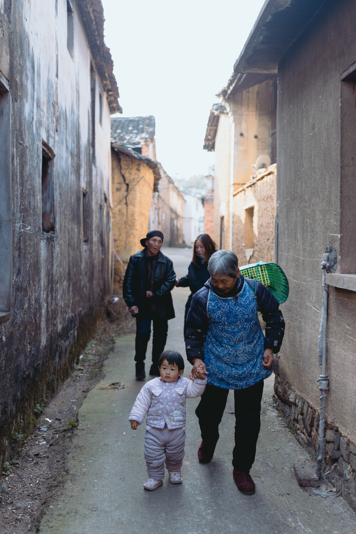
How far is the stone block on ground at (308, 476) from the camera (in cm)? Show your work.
Opposite edges: (294, 464), (319, 485)
Real size ≈ 22.9 cm
Apparent size = √((319 − 294)² + (485 − 464)²) = 33 px
Focal length ≈ 450 px
Distance = focal length × real size ÷ apparent size = 450 × 22.9 ÷ 33 = 312.3 cm
